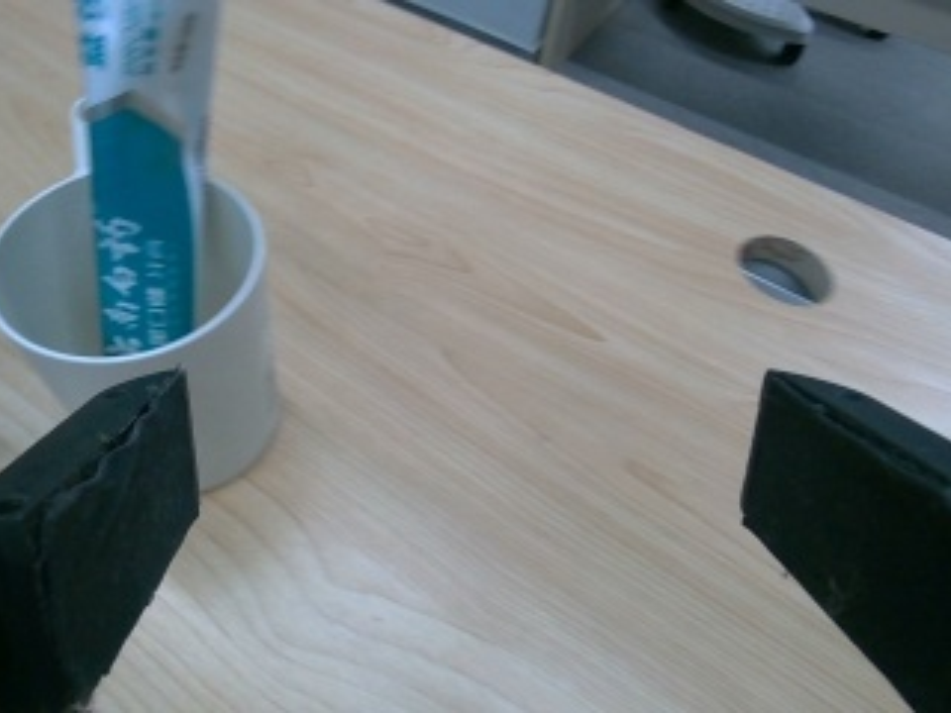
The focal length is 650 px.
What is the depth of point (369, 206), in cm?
34.2
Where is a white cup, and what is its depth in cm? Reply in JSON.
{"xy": [37, 280], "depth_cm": 19.7}
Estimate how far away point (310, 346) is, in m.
0.287
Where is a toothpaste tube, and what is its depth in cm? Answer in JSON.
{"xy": [147, 37], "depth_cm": 15.6}
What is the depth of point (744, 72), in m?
1.550
